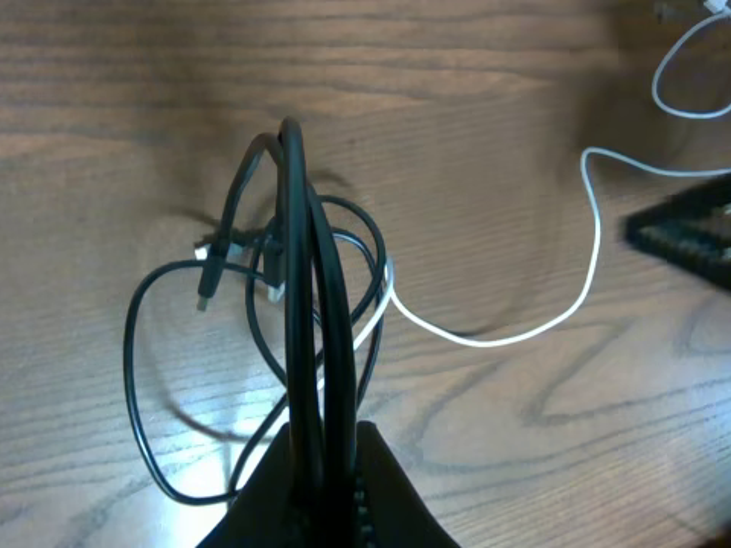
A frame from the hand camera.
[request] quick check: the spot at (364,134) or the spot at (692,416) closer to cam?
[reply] The spot at (364,134)
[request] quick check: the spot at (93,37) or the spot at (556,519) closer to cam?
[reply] The spot at (93,37)
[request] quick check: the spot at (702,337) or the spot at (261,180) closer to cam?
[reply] The spot at (261,180)
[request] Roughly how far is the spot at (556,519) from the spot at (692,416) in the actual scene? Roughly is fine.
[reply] 6 inches
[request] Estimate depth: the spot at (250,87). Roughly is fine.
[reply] 11 inches
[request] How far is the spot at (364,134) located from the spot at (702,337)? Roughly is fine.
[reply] 12 inches
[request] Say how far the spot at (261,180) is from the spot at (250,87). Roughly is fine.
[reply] 2 inches
